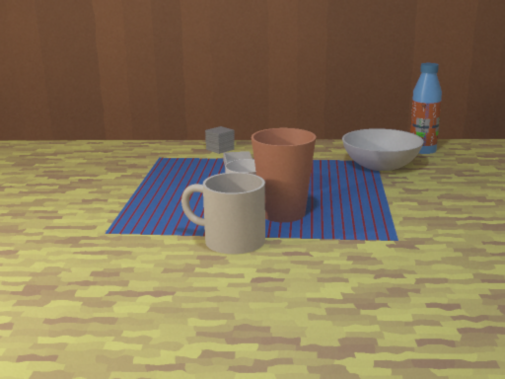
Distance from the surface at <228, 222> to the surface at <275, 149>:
4.8 in
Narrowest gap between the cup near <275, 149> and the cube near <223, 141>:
10.5 in
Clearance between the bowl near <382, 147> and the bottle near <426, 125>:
1.3 in
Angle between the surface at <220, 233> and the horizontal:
90 deg
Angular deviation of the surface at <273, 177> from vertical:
7 deg
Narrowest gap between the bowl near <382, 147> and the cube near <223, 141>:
8.2 in
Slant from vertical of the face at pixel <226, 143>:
0 deg
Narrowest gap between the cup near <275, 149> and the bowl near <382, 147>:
6.6 in
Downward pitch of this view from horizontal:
21 deg
